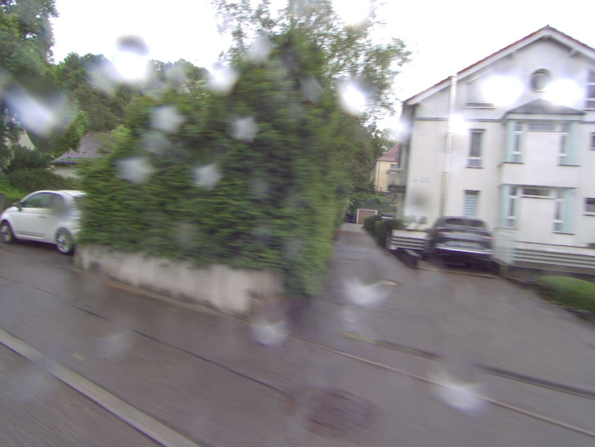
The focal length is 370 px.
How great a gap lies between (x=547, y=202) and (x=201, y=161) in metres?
15.0

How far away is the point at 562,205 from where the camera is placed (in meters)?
15.1

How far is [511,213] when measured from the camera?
1566 centimetres

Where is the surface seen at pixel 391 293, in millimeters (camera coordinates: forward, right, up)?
(7609, 1960, -1408)

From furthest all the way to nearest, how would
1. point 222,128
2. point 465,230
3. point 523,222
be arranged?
1. point 523,222
2. point 465,230
3. point 222,128

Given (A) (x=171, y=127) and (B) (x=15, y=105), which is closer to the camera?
(A) (x=171, y=127)

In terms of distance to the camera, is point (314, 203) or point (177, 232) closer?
point (177, 232)

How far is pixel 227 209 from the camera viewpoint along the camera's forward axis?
5617 mm

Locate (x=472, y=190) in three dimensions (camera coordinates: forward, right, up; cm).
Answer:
(1660, 802, 145)

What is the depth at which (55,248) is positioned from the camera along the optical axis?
31.9ft

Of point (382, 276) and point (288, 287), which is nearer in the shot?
point (288, 287)

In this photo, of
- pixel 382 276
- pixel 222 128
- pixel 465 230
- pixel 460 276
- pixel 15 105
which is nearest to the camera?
pixel 222 128

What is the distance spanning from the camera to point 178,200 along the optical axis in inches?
238

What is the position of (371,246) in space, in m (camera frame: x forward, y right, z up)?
(19.01, 3.86, -1.13)

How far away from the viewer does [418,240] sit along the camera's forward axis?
1569cm

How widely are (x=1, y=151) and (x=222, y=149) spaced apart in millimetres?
23947

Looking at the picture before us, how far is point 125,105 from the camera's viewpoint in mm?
7232

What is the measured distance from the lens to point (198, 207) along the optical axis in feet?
18.8

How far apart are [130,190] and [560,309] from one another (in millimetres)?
8945

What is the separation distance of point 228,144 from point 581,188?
1648 centimetres

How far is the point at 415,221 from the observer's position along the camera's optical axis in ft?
52.0

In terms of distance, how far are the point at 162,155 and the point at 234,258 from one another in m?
2.16

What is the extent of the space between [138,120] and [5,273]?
11.2 feet
